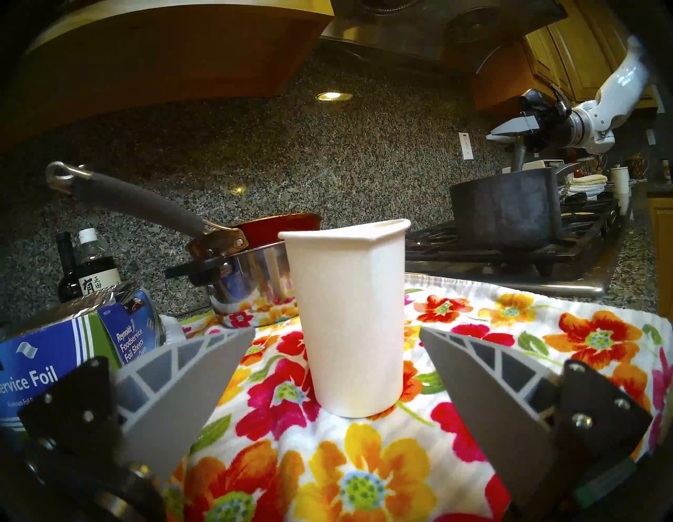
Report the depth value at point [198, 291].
Depth: 52.9 cm.
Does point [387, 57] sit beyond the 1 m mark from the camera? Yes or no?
No.
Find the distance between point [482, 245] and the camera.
It's about 35.8 cm away.
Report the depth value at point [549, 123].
I'd say 35.5 cm.
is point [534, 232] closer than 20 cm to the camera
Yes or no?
No.
